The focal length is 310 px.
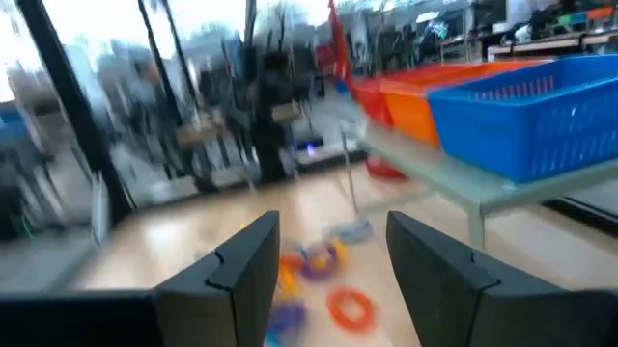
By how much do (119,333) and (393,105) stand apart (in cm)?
37.7

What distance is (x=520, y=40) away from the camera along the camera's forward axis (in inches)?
113.13

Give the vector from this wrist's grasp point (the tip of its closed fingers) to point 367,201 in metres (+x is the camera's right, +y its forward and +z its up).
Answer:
(0.096, 0.456, -0.034)

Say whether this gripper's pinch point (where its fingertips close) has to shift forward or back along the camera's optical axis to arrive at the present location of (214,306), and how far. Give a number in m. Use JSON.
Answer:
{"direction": "back", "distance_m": 0.058}

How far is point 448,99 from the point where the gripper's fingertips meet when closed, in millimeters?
186

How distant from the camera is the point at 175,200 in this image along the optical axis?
2.468 feet

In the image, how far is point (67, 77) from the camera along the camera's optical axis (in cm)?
62.8

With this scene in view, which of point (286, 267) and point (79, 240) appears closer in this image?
point (286, 267)

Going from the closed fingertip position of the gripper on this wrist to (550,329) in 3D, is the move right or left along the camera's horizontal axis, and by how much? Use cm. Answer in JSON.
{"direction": "right", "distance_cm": 2.4}

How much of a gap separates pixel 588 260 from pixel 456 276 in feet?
1.27

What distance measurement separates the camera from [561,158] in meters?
0.20

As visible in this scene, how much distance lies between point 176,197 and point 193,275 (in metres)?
0.76

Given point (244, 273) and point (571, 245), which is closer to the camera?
point (244, 273)

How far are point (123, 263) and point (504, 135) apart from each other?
0.58 m

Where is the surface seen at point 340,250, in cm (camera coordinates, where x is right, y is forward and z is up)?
(4.5, 44.0, -10.9)

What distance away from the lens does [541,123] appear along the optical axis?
0.606ft

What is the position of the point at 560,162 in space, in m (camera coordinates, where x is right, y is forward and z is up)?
(0.162, 0.198, 0.007)

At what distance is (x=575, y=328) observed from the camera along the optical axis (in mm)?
40

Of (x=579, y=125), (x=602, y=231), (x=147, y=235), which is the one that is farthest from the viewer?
(x=147, y=235)

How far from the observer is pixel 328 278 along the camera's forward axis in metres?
0.39

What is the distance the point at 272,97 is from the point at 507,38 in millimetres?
3347

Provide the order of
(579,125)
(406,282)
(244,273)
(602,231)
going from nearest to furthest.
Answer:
(244,273), (406,282), (579,125), (602,231)

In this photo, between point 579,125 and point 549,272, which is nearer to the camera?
point 579,125

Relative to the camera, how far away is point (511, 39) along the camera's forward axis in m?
2.94

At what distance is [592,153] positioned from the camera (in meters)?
0.20

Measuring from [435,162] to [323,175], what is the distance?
0.47 metres

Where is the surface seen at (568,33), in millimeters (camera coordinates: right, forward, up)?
(2127, 2534, 1143)
